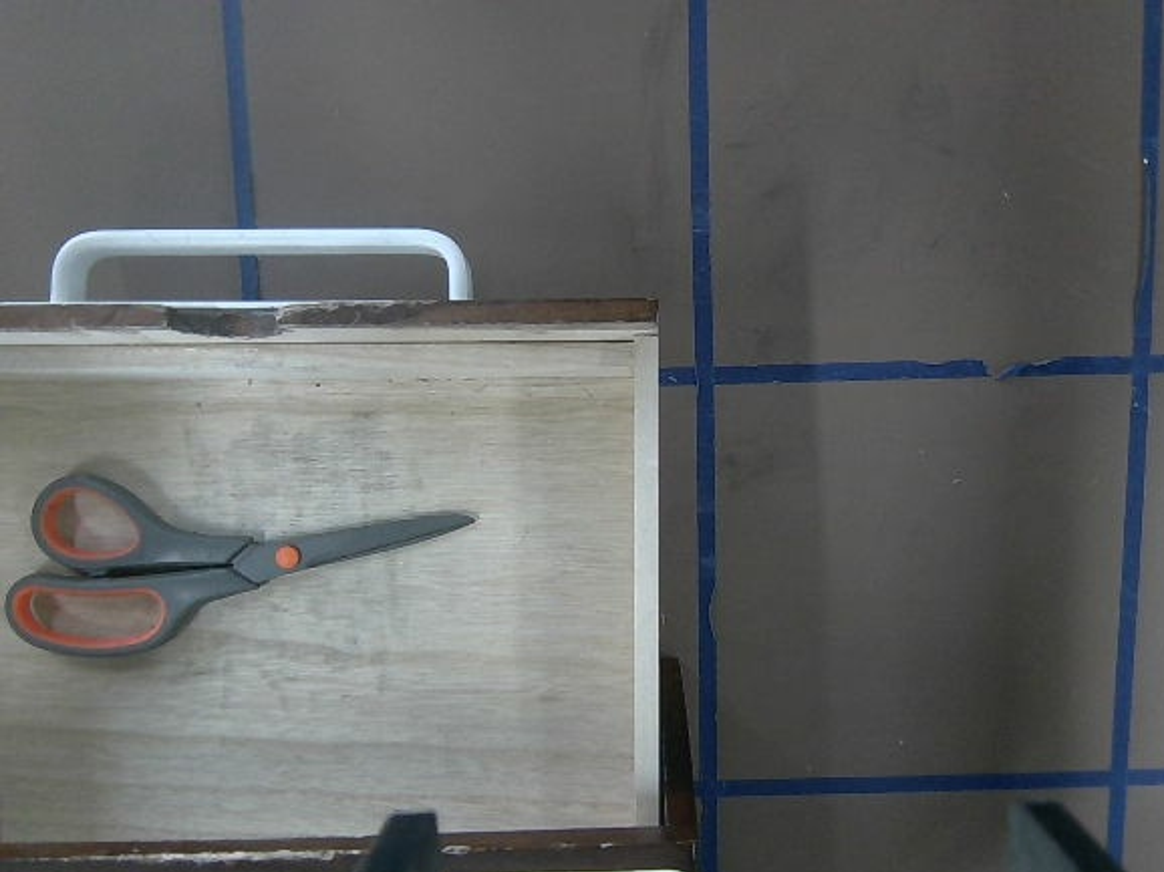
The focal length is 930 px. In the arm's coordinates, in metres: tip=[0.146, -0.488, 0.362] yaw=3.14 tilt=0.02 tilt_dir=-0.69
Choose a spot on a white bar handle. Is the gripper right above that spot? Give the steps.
White bar handle: at (87, 250)
Where the gripper would land: (680, 534)
Offset right in the picture ~ -0.235 m
Offset up in the picture ~ 0.138 m
Picture right, in the arm's axes = (cos(yaw), sin(yaw)) = (cos(3.14), sin(3.14)) = (-1.000, 0.002)
Picture up, in the arm's axes = (-sin(yaw), cos(yaw)) = (-0.002, -1.000)
Move = offset right * picture right + offset up * picture up = -0.235 * (-1.000, 0.002) + 0.138 * (-0.002, -1.000) = (0.235, -0.138) m
Target = tip + move = (0.146, -0.488) + (0.235, -0.138) = (0.381, -0.626) m
Distance to move = sqrt(0.235**2 + (-0.138)**2) = 0.273 m
Lined up (within 0.02 m)? 0.273 >= 0.02, so no
